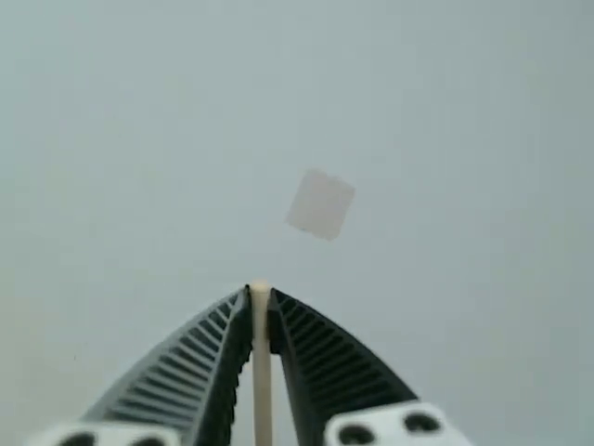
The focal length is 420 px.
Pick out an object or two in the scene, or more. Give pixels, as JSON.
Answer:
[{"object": "chopstick", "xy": [261, 373]}]

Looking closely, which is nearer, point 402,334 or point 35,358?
point 35,358

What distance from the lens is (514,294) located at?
0.468 metres

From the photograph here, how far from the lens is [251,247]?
1.233 feet

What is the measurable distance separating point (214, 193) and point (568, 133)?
0.374 m

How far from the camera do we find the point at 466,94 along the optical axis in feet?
1.338

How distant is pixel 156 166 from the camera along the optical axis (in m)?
0.341

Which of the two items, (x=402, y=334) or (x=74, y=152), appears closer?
(x=74, y=152)

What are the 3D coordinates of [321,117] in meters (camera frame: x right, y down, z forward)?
(0.024, -0.099, 0.374)

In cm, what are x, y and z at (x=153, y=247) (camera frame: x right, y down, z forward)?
(-11.7, 1.6, 34.9)

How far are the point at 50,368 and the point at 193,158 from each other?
0.207m

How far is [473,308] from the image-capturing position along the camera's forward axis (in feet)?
1.504

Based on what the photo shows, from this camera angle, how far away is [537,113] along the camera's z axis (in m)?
0.430

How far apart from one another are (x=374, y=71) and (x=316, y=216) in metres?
0.140

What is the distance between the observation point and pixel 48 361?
1.120 ft

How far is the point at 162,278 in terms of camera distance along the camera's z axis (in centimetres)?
35.6

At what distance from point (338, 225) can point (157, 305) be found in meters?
0.178
